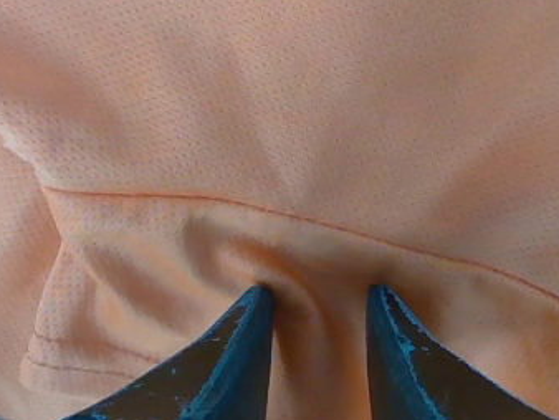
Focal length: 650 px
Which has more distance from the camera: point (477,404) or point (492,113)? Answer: point (492,113)
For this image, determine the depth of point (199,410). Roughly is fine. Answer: 8 cm
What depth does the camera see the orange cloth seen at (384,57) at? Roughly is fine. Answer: 13 cm
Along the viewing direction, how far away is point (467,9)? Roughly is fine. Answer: 13 cm
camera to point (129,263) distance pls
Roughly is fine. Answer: 16 cm
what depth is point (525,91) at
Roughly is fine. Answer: 13 cm
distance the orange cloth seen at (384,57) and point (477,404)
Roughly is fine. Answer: 8 cm
